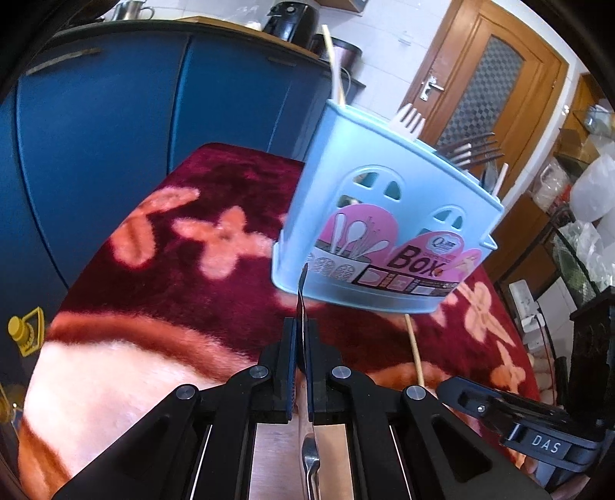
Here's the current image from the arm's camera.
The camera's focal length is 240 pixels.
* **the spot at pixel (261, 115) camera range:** 71 cm
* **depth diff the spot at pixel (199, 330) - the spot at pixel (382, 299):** -6 cm
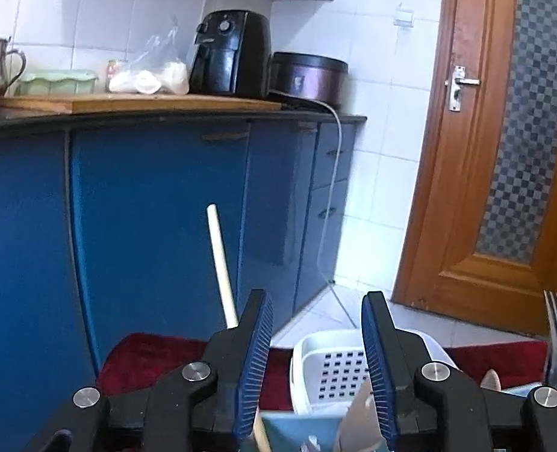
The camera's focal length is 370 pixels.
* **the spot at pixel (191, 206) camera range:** 76 cm
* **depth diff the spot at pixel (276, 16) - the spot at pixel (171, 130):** 91 cm
